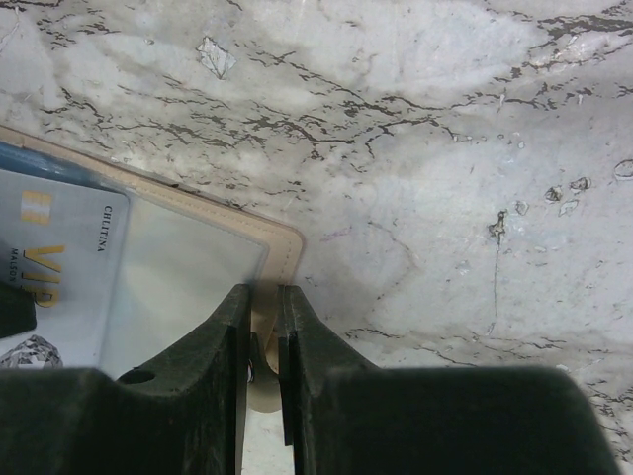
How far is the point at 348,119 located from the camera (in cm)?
12.8

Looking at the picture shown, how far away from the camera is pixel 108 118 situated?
0.442 ft

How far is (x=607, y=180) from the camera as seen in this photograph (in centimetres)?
12.7

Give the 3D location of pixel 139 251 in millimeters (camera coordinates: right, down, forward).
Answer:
(-64, 5, 150)

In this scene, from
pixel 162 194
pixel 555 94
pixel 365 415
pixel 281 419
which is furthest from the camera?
pixel 281 419

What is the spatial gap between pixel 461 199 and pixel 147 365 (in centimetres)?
10.0

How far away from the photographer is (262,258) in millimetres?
147

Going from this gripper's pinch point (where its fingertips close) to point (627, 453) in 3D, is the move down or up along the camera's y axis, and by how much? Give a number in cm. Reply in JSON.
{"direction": "down", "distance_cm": 5.9}

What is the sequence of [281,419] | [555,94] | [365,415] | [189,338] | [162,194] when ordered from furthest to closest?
[281,419]
[162,194]
[555,94]
[189,338]
[365,415]

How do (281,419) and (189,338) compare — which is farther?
(281,419)

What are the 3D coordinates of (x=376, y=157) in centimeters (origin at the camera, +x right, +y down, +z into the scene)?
(1.8, -2.4, 13.1)

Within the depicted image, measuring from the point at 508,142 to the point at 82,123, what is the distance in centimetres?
13.3

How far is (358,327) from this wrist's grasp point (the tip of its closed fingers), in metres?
0.04

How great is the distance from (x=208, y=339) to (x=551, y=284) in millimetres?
110

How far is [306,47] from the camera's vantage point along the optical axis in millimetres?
121

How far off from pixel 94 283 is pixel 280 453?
10.6 centimetres

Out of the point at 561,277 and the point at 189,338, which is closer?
the point at 189,338

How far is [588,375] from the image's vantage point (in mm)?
152

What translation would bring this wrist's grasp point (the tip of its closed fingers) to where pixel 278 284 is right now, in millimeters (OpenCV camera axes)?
(4, -3, 1)

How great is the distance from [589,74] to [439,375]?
0.12 meters

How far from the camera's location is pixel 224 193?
0.14 m

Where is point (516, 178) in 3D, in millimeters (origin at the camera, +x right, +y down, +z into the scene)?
(58, -17, 129)

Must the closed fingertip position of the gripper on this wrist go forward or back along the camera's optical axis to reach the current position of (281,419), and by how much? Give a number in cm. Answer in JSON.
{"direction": "forward", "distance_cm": 2.7}

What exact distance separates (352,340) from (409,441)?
0.13m

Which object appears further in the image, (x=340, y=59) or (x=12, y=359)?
(x=12, y=359)

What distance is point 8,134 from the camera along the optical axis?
14.0 cm

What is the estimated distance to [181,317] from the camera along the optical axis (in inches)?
6.21
